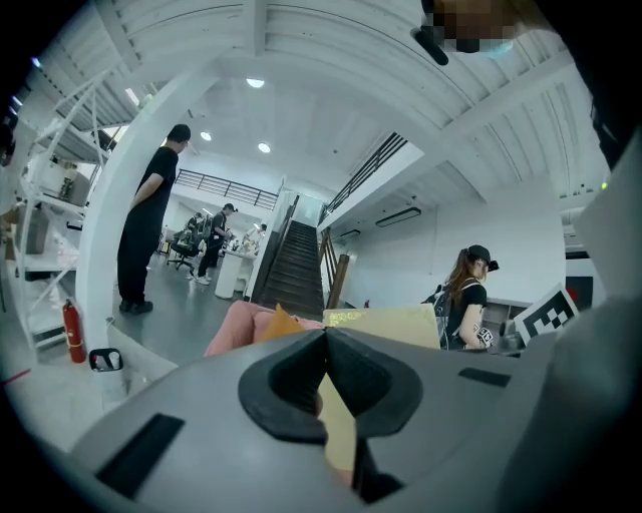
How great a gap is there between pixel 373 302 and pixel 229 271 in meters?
3.24

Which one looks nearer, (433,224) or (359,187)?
(433,224)

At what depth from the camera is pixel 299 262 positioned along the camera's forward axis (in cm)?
400.6

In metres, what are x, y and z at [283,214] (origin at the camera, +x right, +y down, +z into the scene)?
(-0.895, -0.940, 3.382)

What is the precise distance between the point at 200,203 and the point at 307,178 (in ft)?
15.72

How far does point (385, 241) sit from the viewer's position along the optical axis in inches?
149.64

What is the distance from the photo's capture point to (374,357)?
64 mm

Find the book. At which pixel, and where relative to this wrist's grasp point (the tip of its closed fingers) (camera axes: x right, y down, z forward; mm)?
(401,326), offset (88, 32, 52)

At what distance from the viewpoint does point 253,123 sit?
12.484 feet

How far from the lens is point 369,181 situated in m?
2.64

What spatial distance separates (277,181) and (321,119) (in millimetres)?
3268

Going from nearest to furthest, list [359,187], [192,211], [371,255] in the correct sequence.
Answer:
[359,187] → [371,255] → [192,211]

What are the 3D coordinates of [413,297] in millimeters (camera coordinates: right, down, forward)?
(1735, 790, 2581)

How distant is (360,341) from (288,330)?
575 mm

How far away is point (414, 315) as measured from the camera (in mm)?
168

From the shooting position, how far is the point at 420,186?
219.1 centimetres

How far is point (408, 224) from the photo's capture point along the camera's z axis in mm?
3149

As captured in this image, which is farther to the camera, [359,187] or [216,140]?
[216,140]
